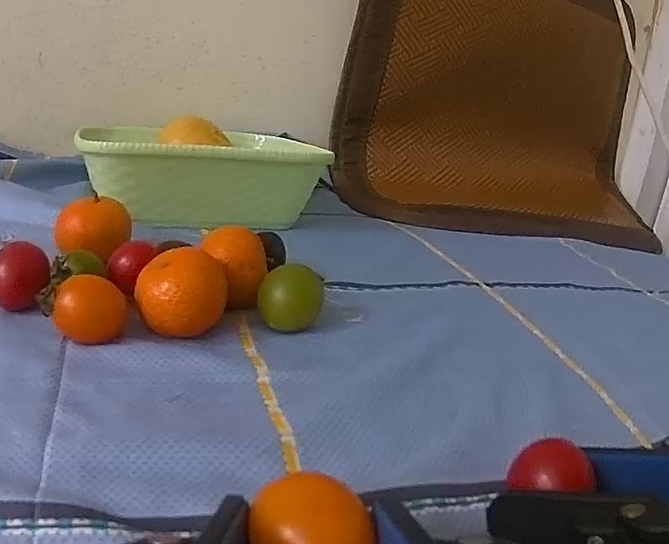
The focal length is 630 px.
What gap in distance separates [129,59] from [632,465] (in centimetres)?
49.0

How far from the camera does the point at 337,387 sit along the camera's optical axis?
0.764 feet

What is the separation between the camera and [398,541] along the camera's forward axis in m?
0.114

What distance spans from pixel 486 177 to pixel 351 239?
0.259 metres

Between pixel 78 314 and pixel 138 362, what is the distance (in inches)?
1.18

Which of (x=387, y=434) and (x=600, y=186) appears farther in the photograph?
(x=600, y=186)

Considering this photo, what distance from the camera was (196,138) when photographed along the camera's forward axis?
0.468 m

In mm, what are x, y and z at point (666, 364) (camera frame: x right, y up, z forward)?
(187, -46, 317)

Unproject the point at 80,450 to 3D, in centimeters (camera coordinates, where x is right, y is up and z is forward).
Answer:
(-7.7, -5.2, 17.3)

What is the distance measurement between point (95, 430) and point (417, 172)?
18.58 inches

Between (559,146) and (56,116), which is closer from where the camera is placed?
(56,116)

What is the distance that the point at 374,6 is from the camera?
53.9 cm

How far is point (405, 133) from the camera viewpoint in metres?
0.606

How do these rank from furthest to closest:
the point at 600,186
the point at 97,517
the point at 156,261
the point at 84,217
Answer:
the point at 600,186
the point at 84,217
the point at 156,261
the point at 97,517

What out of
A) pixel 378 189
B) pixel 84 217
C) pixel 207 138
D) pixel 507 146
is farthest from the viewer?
pixel 507 146

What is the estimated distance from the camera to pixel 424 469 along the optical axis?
19.4 centimetres

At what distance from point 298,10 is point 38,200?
0.296 m

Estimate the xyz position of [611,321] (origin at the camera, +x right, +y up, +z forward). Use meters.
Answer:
(0.170, -0.026, 0.361)

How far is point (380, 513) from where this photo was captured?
0.131 meters

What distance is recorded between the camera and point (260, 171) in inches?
15.41

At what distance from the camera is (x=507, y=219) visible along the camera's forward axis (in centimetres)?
54.2

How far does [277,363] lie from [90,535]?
0.114 meters
